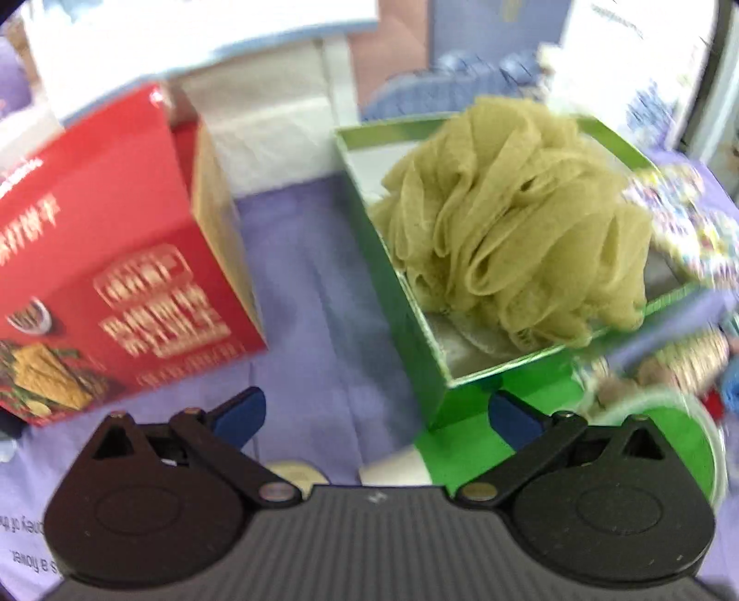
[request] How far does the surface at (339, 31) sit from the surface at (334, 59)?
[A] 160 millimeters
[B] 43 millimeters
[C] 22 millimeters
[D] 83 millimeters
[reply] B
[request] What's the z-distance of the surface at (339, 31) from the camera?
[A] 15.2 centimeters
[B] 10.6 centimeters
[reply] A
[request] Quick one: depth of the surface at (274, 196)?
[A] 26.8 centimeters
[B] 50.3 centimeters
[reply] A
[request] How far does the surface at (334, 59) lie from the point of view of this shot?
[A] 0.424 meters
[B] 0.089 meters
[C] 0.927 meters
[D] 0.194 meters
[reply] D
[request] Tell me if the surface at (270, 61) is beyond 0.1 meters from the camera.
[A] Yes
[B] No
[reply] A
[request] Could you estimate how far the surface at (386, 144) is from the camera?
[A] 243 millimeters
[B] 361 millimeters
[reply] A
